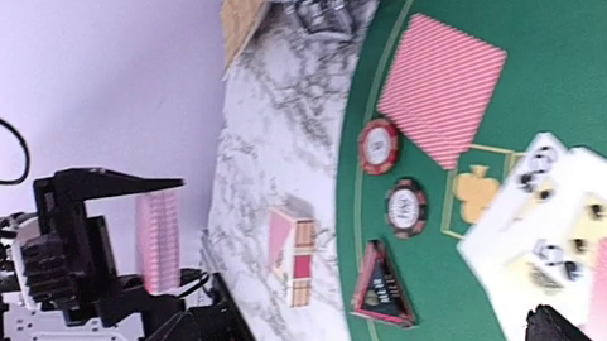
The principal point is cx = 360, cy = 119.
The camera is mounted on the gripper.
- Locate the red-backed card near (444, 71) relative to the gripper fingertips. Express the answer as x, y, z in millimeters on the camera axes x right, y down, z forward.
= (52, -82, 175)
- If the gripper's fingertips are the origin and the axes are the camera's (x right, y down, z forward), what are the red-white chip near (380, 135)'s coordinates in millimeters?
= (13, -40, 218)
